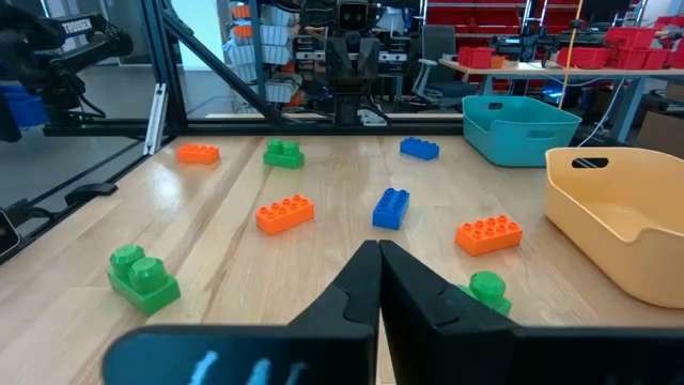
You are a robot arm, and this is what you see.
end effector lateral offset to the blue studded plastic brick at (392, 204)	right by 4.7 cm
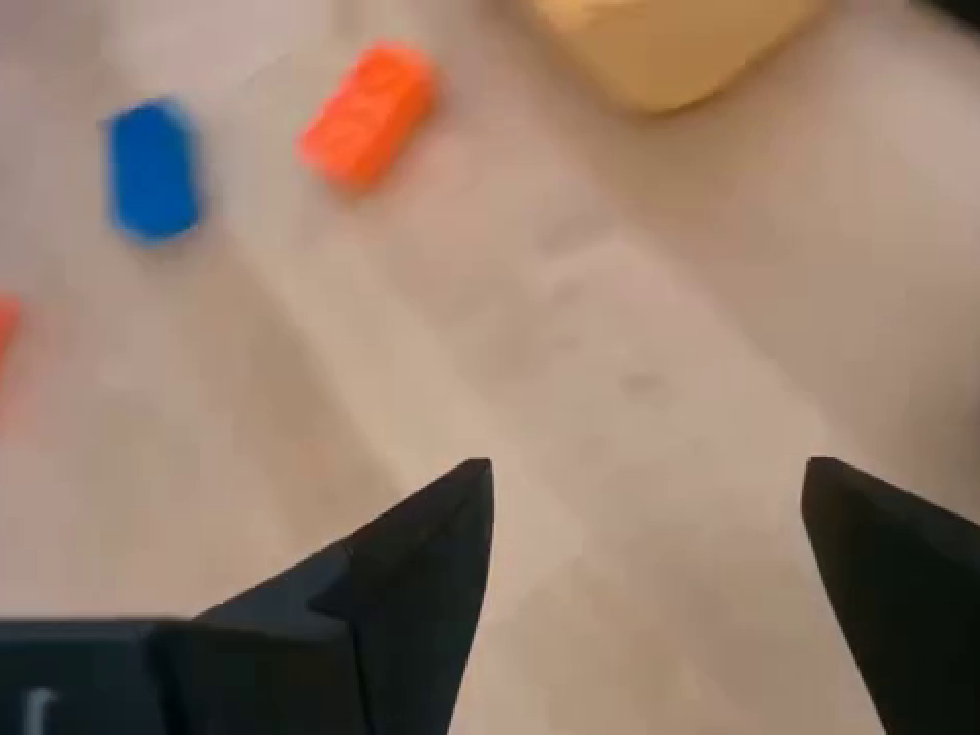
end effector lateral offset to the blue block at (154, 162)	left by 21.3 cm
